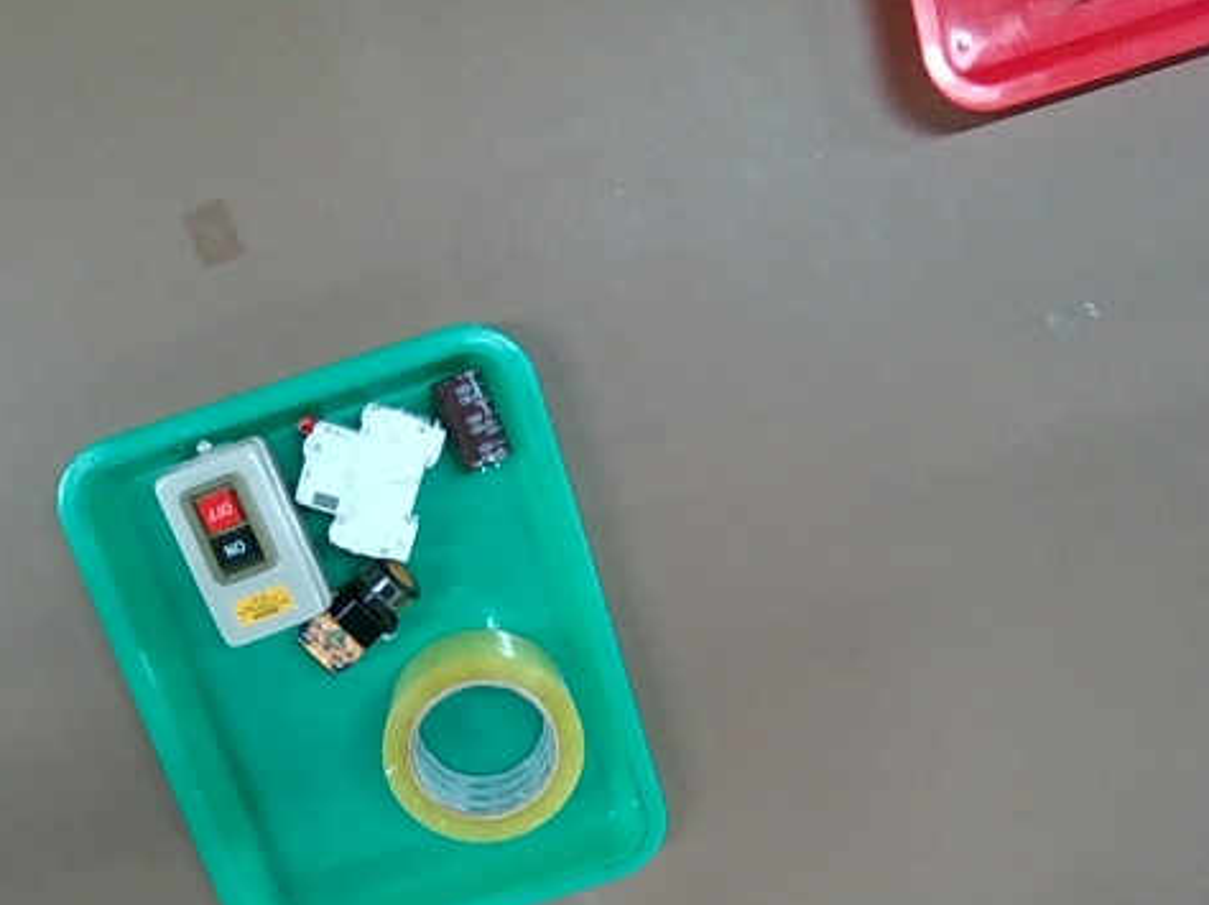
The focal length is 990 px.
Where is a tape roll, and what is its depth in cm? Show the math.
Pixel: (501, 806)
Endpoints: (483, 630), (483, 839)
Apparent span = 839 − 630 = 209 px
True span ≈ 11.7 cm
Depth = focal length × true span ÷ apparent span = 990 × 11.7 ÷ 209 = 55.4 cm
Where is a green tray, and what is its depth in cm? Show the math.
Pixel: (325, 873)
Endpoints: (146, 726), (598, 582)
Apparent span = √((598 − 146)² + (726 − 582)²) = 474 px
True span ≈ 26.2 cm
Depth = focal length × true span ÷ apparent span = 990 × 26.2 ÷ 474 = 54.7 cm
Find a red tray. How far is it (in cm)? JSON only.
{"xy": [1006, 44], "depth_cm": 52.0}
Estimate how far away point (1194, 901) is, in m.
0.651
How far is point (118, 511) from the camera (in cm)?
53.8
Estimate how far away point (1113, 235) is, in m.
0.548
